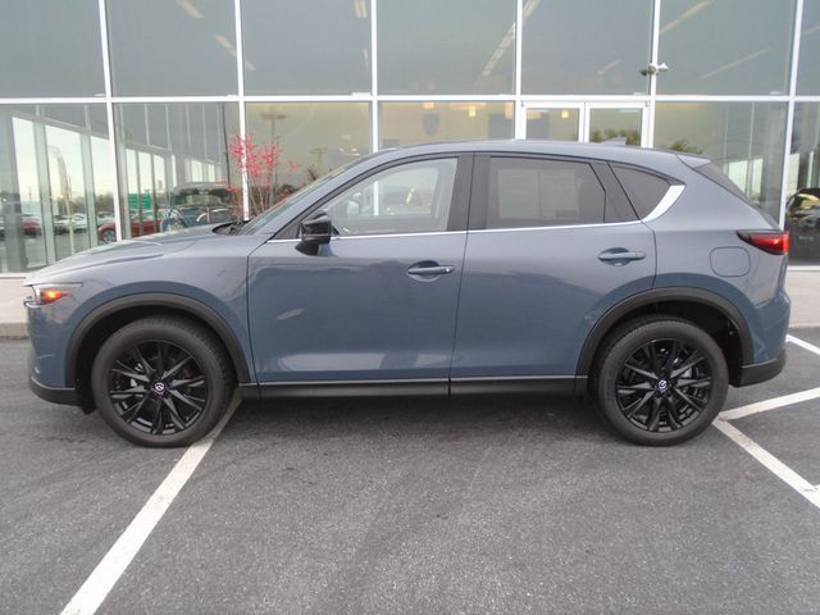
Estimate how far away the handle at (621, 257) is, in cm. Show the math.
Edges: (597, 256), (645, 256)
True size ≈ 24.8 cm
Apparent size = 645 - 597 = 48 px
Focal length ≈ 620 px
Depth = focal length · true size / apparent size = 620 · 24.8 / 48 = 320.3 cm
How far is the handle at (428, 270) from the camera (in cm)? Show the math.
Edges: (407, 272), (453, 269)
True size ≈ 23.8 cm
Apparent size = √((453 - 407)² + (272 - 269)²) = 46 px
Depth = focal length · true size / apparent size = 620 · 23.8 / 46 = 320.8 cm
